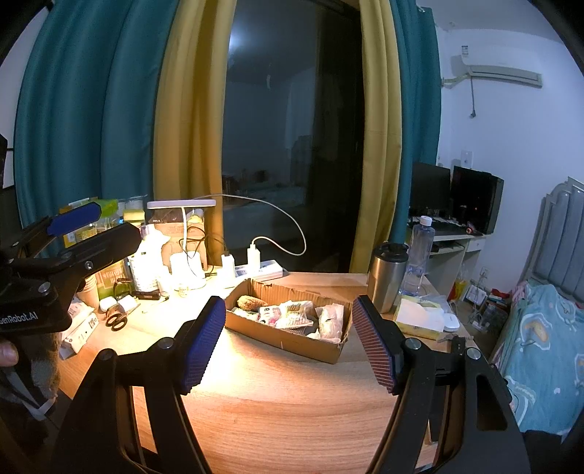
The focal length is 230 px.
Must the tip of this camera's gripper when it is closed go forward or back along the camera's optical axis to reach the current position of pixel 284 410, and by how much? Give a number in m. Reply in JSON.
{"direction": "forward", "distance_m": 0.151}

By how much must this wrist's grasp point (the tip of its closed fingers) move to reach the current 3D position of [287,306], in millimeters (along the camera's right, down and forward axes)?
(-3, 108, 330)

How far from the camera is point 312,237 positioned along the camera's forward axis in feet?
3.821

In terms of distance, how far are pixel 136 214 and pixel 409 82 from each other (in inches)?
52.26

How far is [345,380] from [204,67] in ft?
3.015

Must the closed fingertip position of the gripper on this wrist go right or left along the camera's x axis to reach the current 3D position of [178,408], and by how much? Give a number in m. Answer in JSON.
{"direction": "left", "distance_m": 0.037}

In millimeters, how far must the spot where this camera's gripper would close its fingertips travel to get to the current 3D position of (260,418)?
282

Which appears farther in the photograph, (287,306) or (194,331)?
(287,306)

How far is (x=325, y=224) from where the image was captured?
1.176 meters

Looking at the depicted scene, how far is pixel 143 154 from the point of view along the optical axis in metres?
0.641

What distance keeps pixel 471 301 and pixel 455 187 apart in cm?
107.1

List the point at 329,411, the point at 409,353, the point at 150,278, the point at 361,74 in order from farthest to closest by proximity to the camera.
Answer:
1. the point at 361,74
2. the point at 150,278
3. the point at 329,411
4. the point at 409,353

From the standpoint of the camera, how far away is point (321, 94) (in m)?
1.024

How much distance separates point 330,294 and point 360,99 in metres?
1.028

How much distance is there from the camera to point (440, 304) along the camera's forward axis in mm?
466

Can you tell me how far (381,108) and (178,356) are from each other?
1.104 m

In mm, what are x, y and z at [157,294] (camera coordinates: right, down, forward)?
(-349, 149, 514)

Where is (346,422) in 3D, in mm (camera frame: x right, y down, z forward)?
(91, 289, 253)

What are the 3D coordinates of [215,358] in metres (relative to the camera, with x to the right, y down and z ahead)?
(-0.142, 0.233, 0.373)

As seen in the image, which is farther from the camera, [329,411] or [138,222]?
[138,222]

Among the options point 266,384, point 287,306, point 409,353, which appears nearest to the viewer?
point 409,353

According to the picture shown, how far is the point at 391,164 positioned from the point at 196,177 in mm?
866

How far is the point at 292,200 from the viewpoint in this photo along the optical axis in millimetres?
1131

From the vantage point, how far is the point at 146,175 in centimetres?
66.8

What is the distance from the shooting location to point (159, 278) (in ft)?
1.689

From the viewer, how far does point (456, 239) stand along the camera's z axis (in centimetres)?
126.9

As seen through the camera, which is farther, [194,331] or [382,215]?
[382,215]
